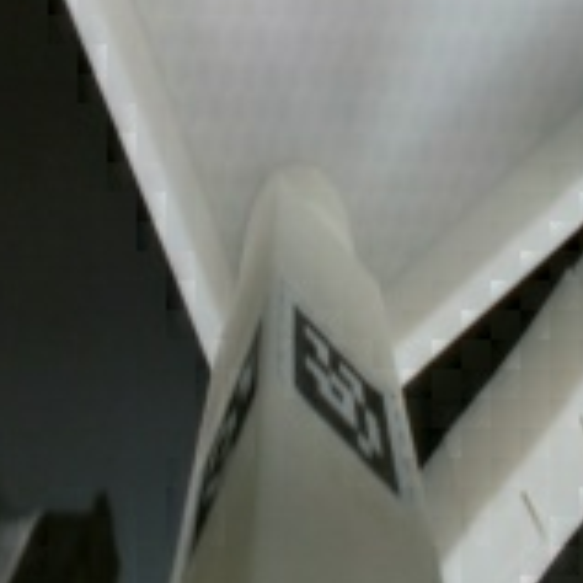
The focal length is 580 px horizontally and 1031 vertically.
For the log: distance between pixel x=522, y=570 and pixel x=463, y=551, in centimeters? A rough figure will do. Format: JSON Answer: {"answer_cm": 2}
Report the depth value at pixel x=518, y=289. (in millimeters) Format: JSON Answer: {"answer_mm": 185}
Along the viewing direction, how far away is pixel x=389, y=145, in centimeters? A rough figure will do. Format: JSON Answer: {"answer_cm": 17}
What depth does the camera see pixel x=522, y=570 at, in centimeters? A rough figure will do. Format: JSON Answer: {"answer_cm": 17}
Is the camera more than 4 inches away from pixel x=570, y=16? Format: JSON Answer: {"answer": true}
